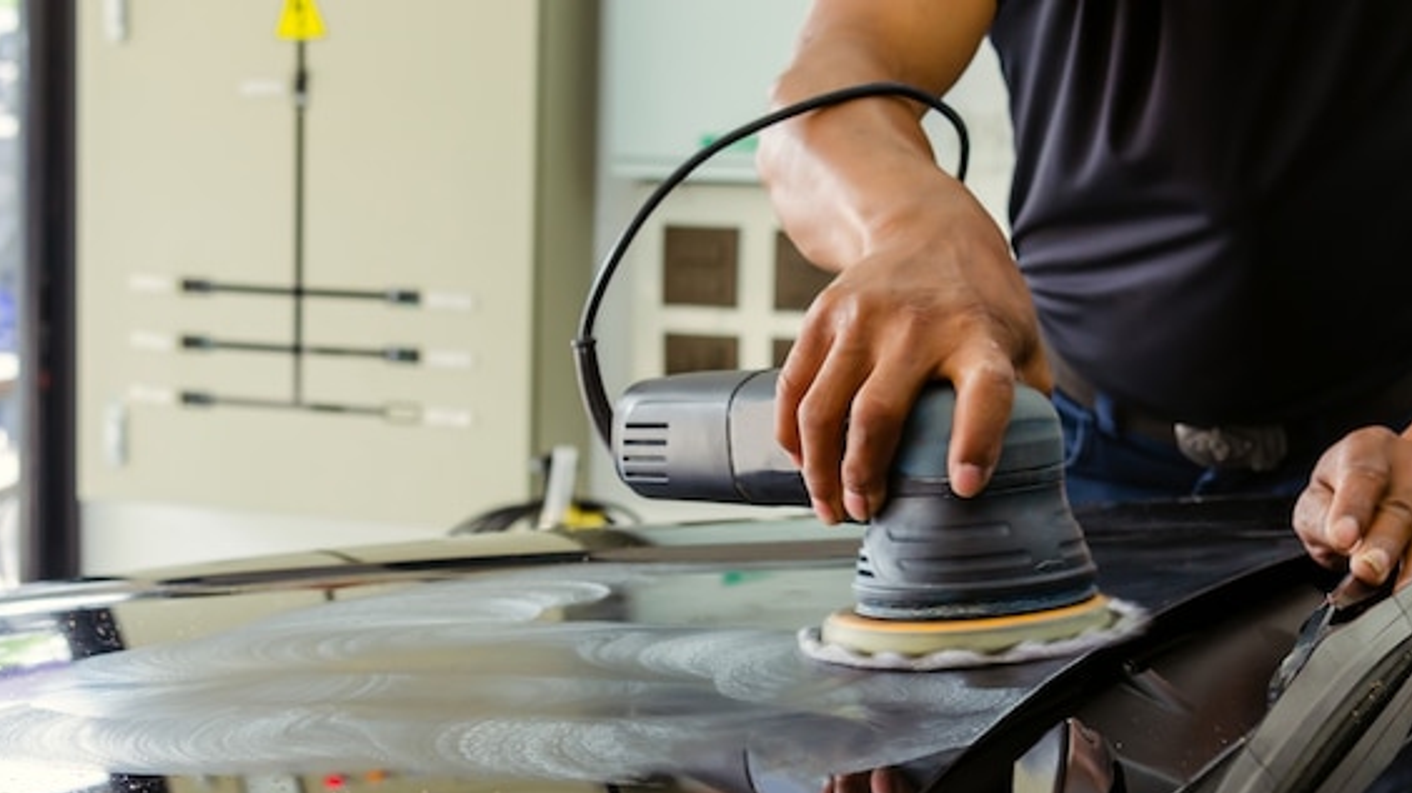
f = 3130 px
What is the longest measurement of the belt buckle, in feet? 0.2 ft
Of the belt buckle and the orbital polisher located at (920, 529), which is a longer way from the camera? the belt buckle
